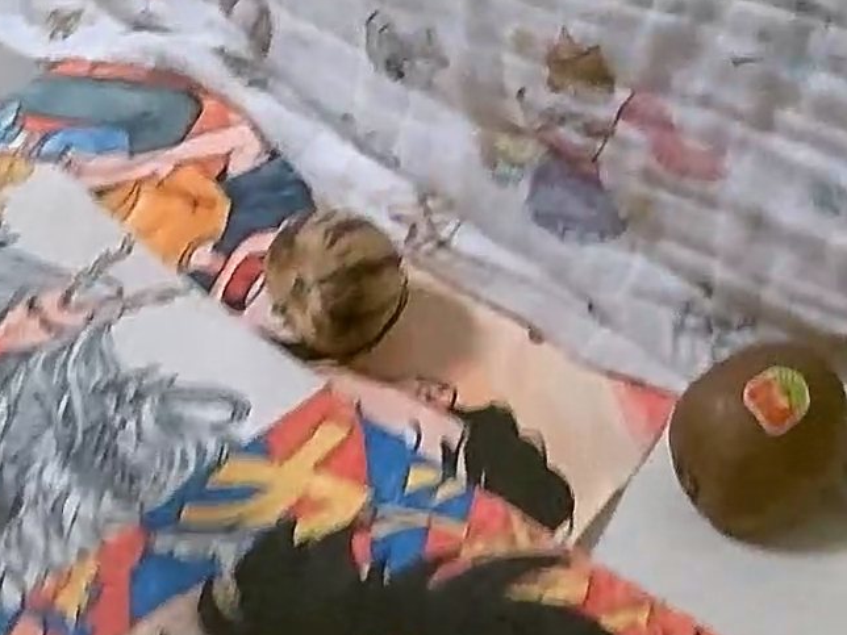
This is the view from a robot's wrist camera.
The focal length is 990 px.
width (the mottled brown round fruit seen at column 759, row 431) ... 6 centimetres
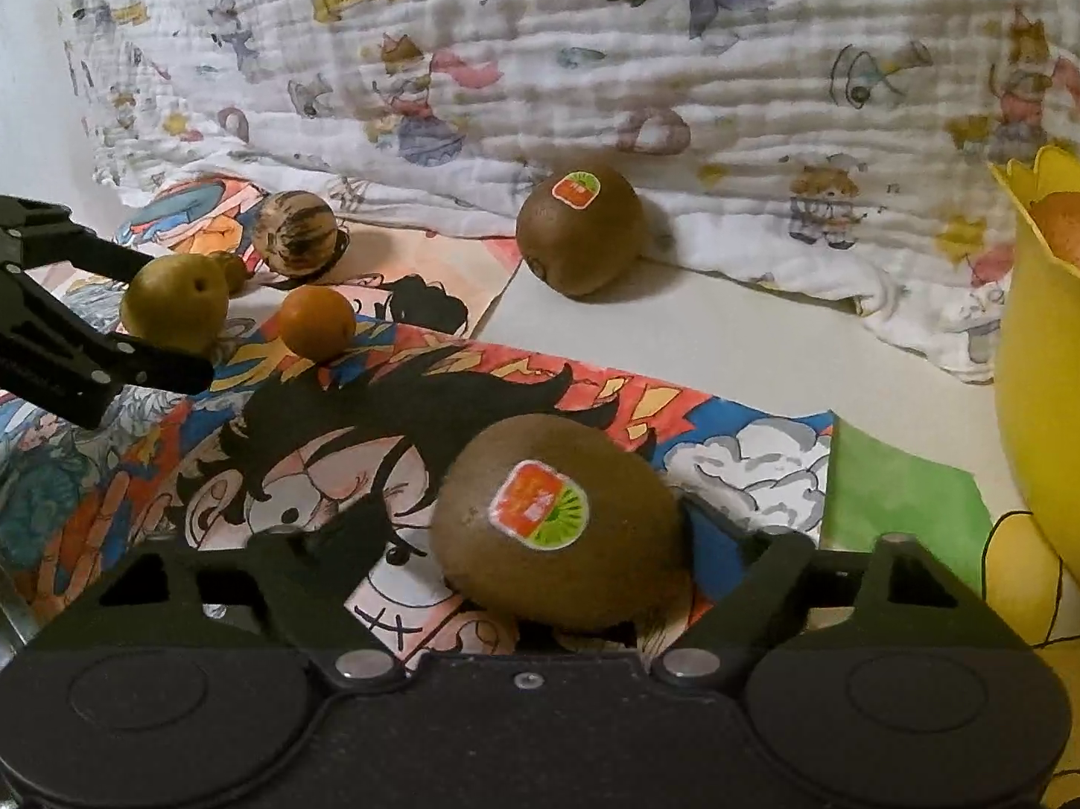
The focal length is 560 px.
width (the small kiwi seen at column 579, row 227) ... 6 centimetres
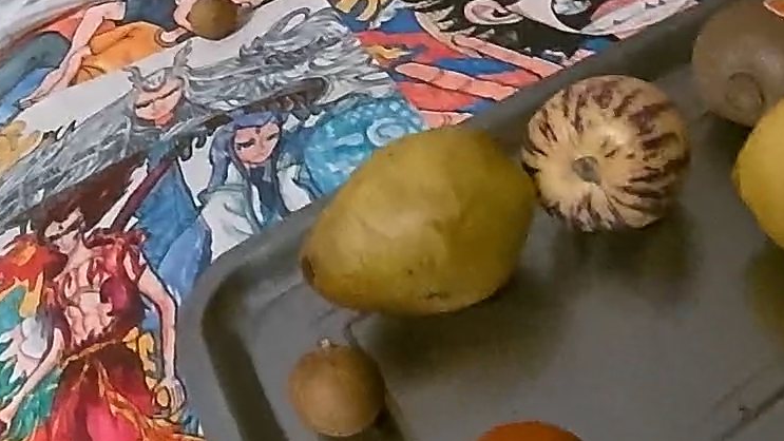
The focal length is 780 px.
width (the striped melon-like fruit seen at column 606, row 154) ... 5 centimetres
